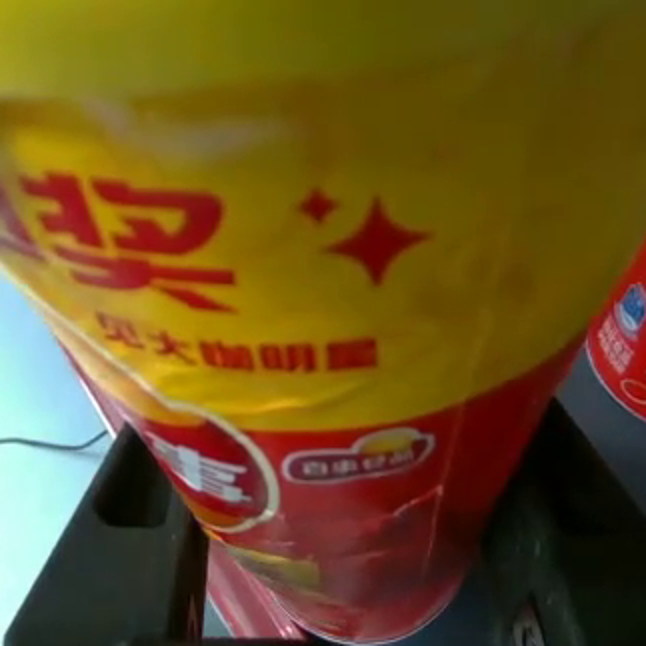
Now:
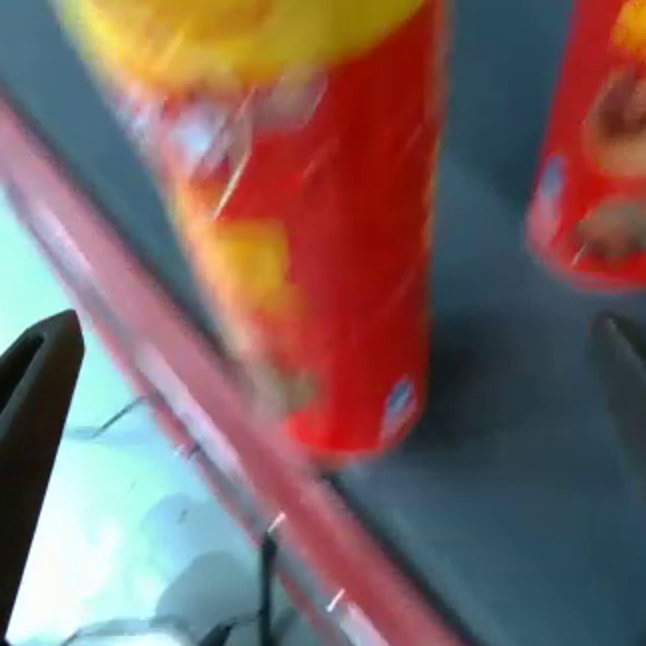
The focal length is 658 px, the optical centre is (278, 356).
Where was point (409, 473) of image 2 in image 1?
out of view
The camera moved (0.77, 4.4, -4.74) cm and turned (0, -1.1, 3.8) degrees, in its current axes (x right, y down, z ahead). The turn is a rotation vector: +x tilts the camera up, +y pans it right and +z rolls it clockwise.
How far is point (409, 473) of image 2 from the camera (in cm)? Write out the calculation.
Match in image 1: out of view, so can't triangulate
Depth by eye ≈ 23.3 cm
